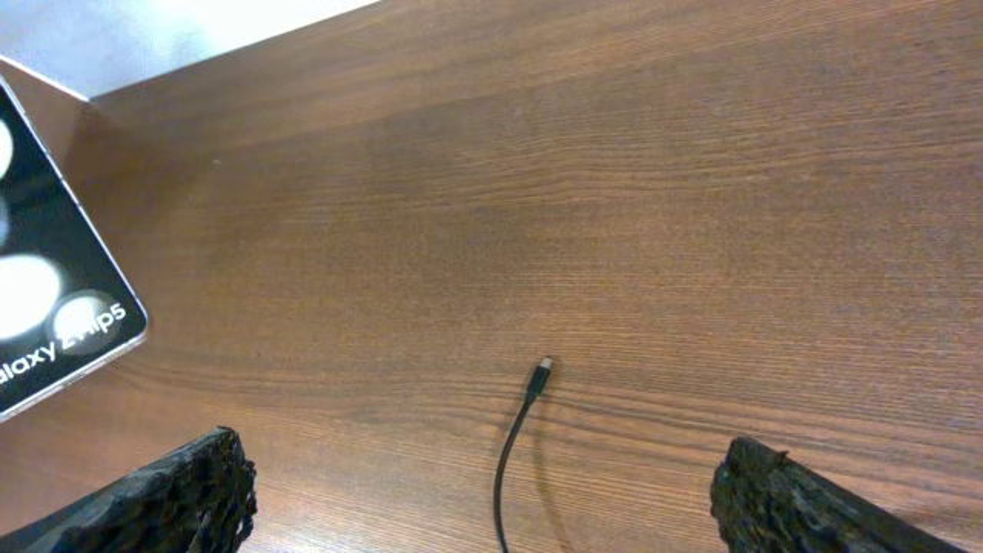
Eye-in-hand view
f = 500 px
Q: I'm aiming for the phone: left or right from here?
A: Left
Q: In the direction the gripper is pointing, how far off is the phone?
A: About 101 millimeters
